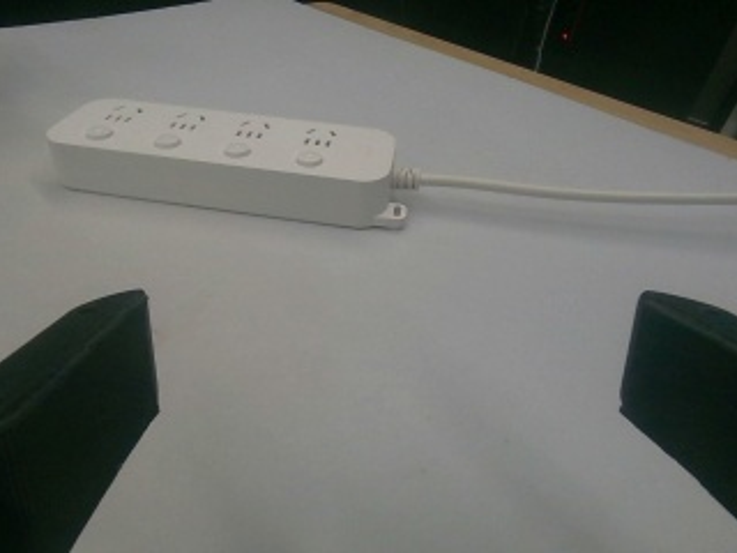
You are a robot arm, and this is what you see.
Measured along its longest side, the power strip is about 197 mm.
